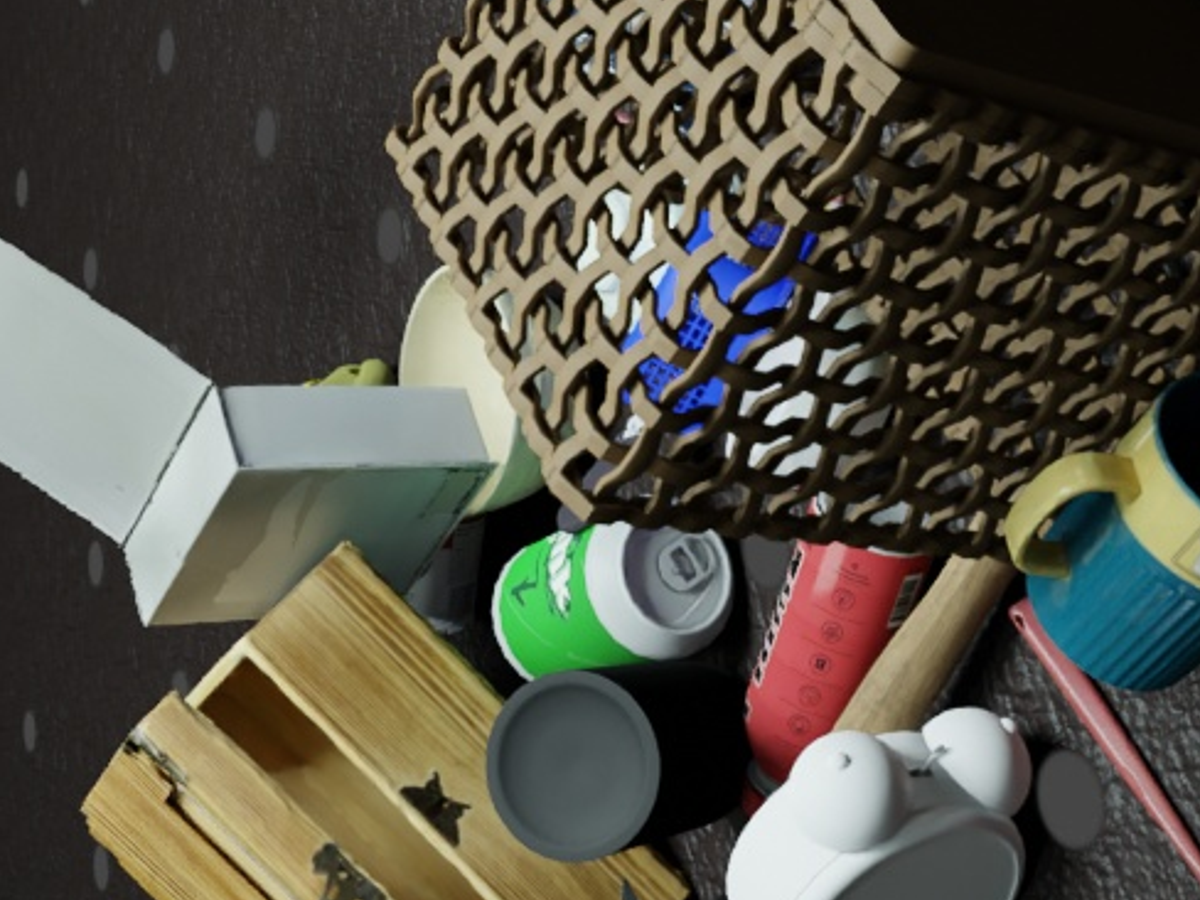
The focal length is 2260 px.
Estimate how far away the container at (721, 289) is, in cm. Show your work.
Opposite edges: (775, 221), (650, 401)
Real size parallel to the image plane ≈ 11.1 cm
Size in pixels = √((775 − 650)² + (401 − 221)²) = 219 px
Depth = focal length × real size ÷ size in pixels = 2260 × 11.1 ÷ 219 = 114.5 cm
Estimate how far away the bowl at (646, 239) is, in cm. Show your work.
Opposite edges: (680, 203), (636, 334)
Real size parallel to the image plane ≈ 7.6 cm
Size in pixels = √((680 − 636)² + (334 − 203)²) = 138 px
Depth = focal length × real size ÷ size in pixels = 2260 × 7.6 ÷ 138 = 124.5 cm
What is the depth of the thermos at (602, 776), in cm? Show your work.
Opposite edges: (485, 756), (752, 756)
Real size parallel to the image plane ≈ 13.2 cm
Size in pixels = 752 − 485 = 267 px
Depth = focal length × real size ÷ size in pixels = 2260 × 13.2 ÷ 267 = 111.7 cm
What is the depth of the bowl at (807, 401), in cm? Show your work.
Opposite edges: (815, 296), (815, 467)
Real size parallel to the image plane ≈ 8.2 cm
Size in pixels = 467 − 296 = 171 px
Depth = focal length × real size ÷ size in pixels = 2260 × 8.2 ÷ 171 = 108.4 cm
